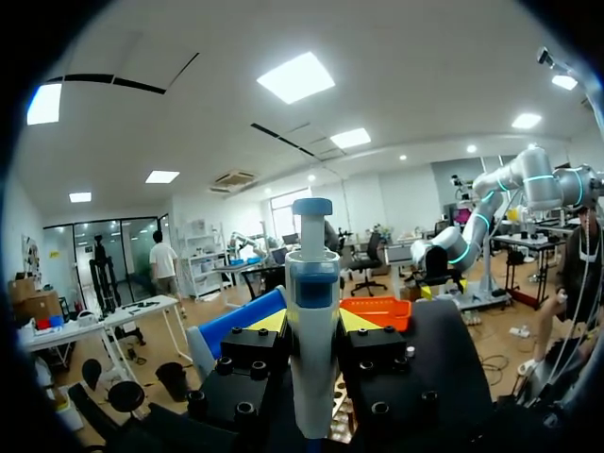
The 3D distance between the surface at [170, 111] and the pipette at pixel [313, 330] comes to 2.47 m.
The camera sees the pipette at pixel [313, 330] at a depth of 0.08 m.
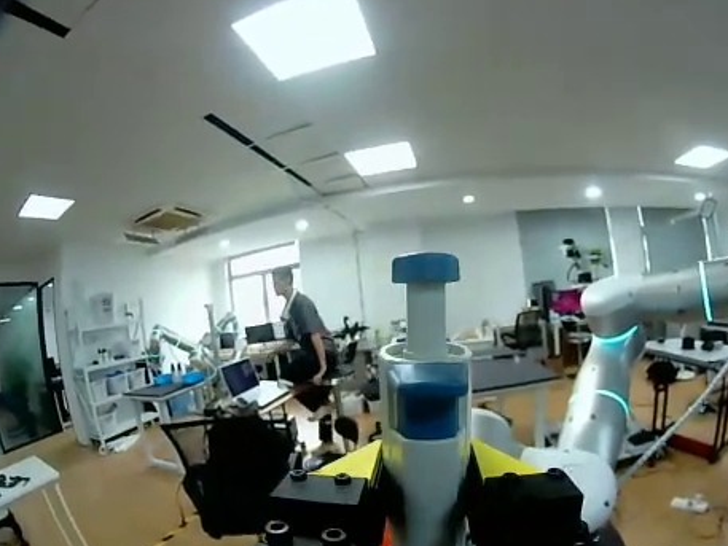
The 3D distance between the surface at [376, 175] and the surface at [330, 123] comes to 1.33 m.
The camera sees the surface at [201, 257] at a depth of 5.68 m.
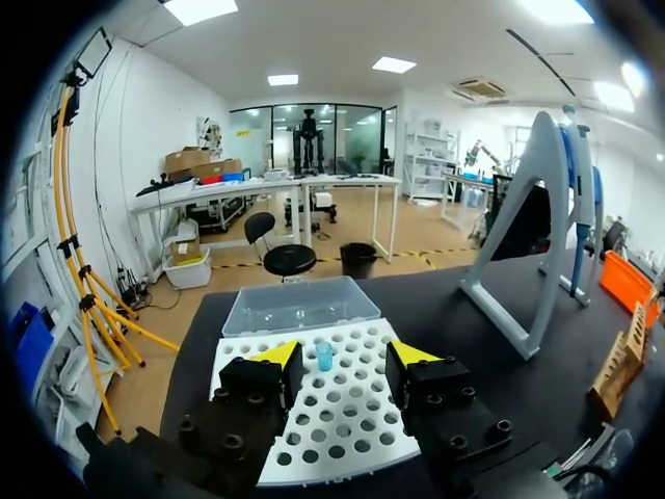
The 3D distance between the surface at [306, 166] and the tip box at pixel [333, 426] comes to 3.02 m.
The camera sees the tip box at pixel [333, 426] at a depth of 0.09 m.
